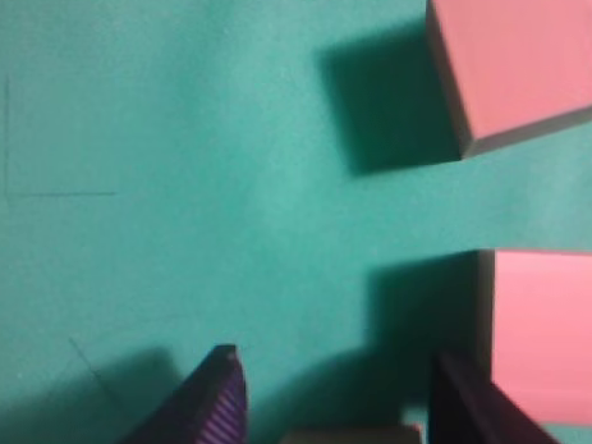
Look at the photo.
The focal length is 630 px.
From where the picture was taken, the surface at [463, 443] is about 3.6 inches away.
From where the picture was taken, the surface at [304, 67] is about 5.7 inches away.
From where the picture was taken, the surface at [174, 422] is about 3.5 inches away.
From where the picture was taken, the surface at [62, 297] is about 6.1 inches away.
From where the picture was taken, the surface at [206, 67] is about 5.9 inches away.
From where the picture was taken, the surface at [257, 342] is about 5.7 inches away.
